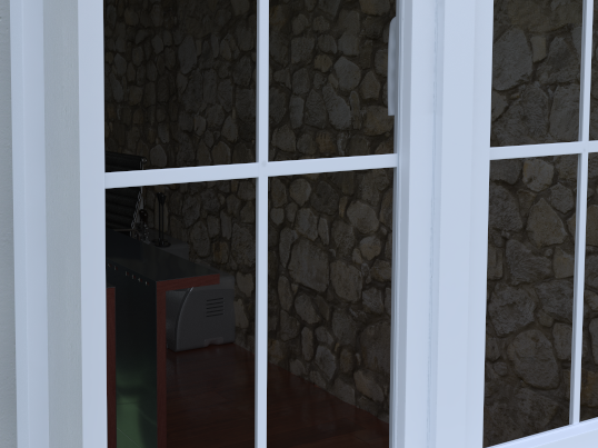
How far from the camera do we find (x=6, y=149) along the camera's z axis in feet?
4.61

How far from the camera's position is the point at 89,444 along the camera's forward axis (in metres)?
1.42

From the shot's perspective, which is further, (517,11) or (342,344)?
(342,344)

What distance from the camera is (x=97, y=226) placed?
1373 mm

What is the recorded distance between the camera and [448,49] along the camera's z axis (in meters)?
1.66

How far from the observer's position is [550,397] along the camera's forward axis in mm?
3549

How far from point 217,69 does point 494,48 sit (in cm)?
209

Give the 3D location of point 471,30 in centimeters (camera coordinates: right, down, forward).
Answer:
(30, -33, 169)

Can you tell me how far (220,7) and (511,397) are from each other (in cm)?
263

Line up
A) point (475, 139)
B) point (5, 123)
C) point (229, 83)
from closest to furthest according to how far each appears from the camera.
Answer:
point (5, 123)
point (475, 139)
point (229, 83)

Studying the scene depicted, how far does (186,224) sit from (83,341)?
4398 millimetres

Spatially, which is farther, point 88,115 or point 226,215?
point 226,215

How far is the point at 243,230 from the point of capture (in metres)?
5.21

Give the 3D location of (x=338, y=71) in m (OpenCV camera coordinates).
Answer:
(0.18, -0.68, 4.38)

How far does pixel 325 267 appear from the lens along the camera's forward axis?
4.62 metres

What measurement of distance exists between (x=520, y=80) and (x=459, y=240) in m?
1.92

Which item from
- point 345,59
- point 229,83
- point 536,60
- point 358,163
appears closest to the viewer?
point 358,163

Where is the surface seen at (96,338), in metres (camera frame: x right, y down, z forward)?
(-0.29, 0.16, 1.40)

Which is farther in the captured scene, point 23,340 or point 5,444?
point 5,444

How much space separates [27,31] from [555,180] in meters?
2.50

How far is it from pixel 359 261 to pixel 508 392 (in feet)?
3.13

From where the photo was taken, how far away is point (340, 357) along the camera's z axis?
457 cm

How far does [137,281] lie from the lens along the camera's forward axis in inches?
149
